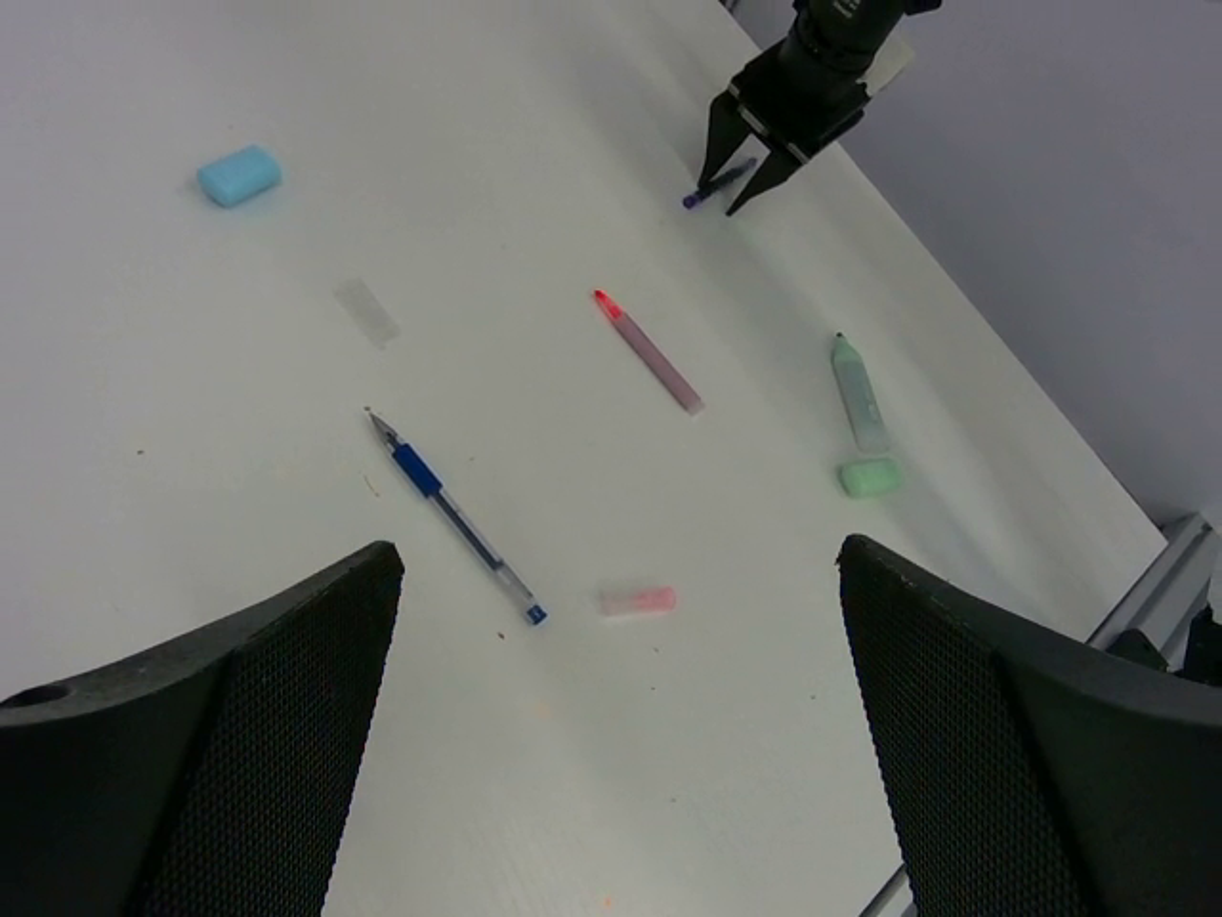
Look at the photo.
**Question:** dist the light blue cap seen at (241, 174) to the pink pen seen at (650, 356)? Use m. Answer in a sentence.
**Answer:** Measured in 3D, the distance from the light blue cap seen at (241, 174) to the pink pen seen at (650, 356) is 0.256 metres.

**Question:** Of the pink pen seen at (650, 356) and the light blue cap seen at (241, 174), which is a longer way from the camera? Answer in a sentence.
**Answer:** Of the pink pen seen at (650, 356) and the light blue cap seen at (241, 174), the one farther from the camera is the pink pen.

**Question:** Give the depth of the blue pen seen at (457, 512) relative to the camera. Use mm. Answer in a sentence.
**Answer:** From the lens, the blue pen seen at (457, 512) is about 379 millimetres away.

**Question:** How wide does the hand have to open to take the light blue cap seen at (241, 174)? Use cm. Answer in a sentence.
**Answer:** The width of the light blue cap seen at (241, 174) is 2.6 centimetres.

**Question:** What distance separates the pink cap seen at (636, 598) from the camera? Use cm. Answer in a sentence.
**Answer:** Measured from the camera, the pink cap seen at (636, 598) is 39.9 centimetres away.

